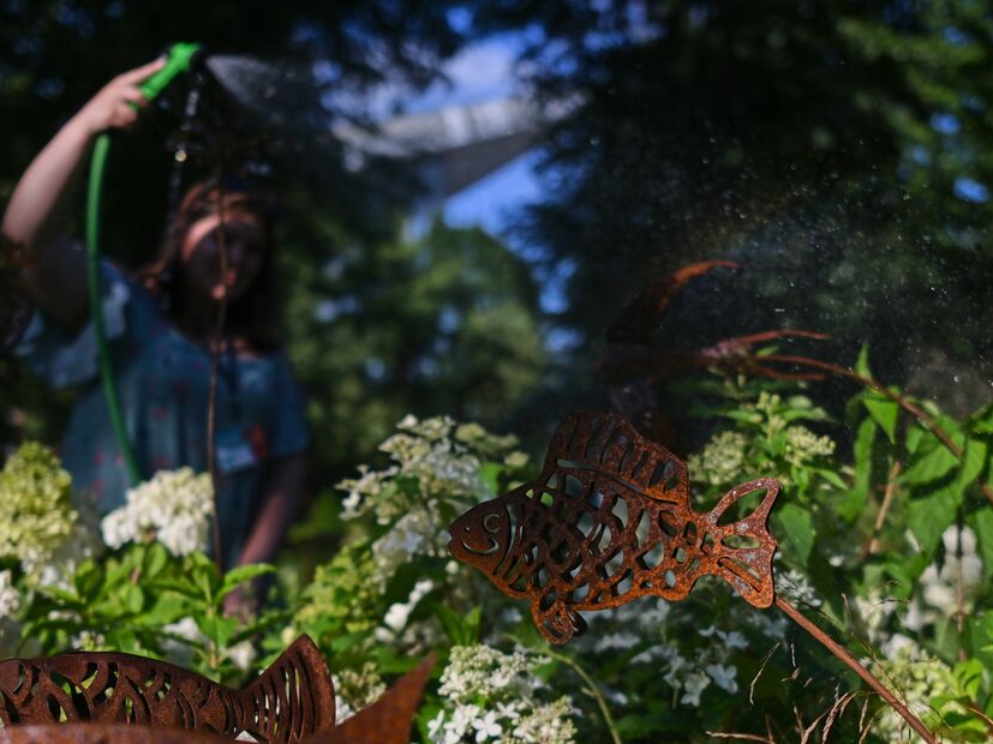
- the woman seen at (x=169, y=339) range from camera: 9.8 feet
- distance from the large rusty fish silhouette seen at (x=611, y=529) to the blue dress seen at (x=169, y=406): 4.8 feet
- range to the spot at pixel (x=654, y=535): 5.5 feet
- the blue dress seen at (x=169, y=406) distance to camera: 9.7 feet
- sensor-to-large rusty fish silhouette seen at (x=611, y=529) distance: 5.5 feet
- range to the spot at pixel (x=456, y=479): 6.9 feet
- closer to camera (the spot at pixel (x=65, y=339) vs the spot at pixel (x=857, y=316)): the spot at pixel (x=857, y=316)
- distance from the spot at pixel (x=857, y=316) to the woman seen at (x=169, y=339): 4.4 feet
